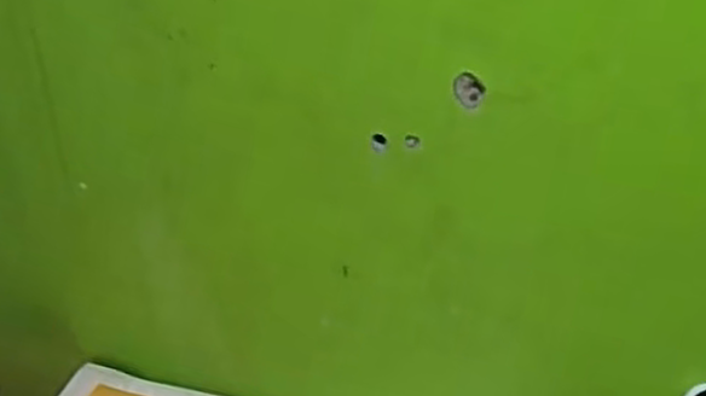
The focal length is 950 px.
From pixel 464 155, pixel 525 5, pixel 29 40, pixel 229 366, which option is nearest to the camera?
pixel 525 5

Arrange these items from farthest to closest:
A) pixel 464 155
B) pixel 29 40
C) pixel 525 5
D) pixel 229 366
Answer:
pixel 229 366 → pixel 29 40 → pixel 464 155 → pixel 525 5

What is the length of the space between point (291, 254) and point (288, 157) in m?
0.095

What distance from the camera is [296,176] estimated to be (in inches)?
27.84

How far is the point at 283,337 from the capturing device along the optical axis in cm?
81.9

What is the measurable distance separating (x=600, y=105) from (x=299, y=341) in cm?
34.5

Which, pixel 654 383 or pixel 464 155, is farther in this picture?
pixel 654 383

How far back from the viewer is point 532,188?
2.122ft

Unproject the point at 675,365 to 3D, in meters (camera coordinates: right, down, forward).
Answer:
(0.238, 0.124, 0.698)

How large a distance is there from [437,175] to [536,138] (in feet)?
0.242

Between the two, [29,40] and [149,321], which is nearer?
[29,40]

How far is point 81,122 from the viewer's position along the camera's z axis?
74.2 centimetres

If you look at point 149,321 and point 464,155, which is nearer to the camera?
point 464,155

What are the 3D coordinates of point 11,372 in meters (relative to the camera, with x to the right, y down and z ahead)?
(-0.347, 0.177, 0.947)

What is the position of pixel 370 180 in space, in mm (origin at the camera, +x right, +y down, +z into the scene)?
(12, -12, 676)

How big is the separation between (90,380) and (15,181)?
197 millimetres

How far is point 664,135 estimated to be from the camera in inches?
23.68

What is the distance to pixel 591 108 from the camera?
605 millimetres

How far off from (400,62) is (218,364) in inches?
14.89

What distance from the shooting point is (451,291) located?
718 millimetres

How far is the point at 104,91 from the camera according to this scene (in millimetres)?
717

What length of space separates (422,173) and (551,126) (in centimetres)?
9.5

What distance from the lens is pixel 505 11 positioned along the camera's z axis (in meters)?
0.584
